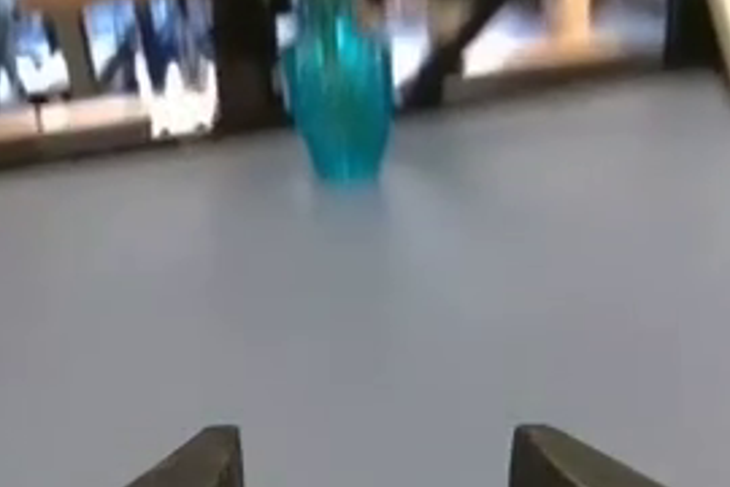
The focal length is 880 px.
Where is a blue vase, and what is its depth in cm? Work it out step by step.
Location: (336, 55)
Edges: (287, 89), (390, 89)
Apparent size = 390 - 287 = 103 px
Actual size ~ 6.8 cm
Distance from the camera = focal length * actual size / apparent size = 880 * 6.8 / 103 = 58.1 cm
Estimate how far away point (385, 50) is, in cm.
57.6
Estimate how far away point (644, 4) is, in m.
0.71
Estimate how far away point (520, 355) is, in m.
0.40
